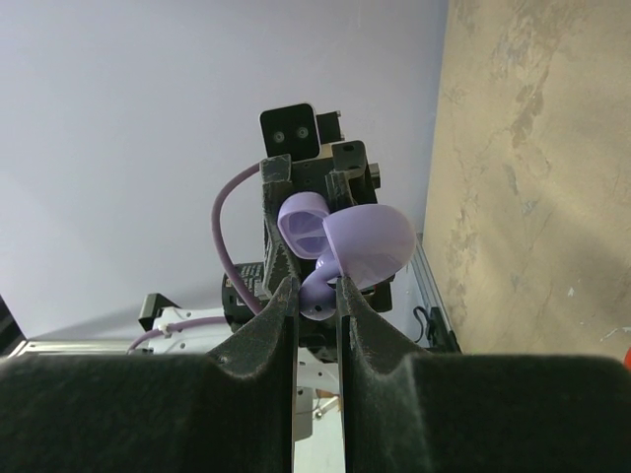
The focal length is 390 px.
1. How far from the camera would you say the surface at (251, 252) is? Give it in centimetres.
78.6cm
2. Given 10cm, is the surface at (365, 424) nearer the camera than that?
Yes
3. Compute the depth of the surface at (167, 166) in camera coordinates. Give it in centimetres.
69.7cm
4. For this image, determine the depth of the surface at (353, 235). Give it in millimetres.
139mm
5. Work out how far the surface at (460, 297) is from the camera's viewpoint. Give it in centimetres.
51.3cm
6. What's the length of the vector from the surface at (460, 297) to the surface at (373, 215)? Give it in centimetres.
41.5cm
